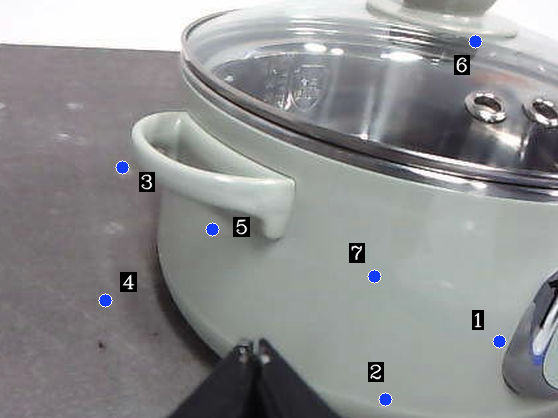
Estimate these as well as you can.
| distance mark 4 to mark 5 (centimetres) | 10.8 |
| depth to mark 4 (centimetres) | 32.5 |
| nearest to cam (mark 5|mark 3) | mark 5 |
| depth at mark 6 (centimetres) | 26.5 |
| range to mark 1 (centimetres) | 23.0 |
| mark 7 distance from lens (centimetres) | 22.1 |
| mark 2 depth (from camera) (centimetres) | 24.4 |
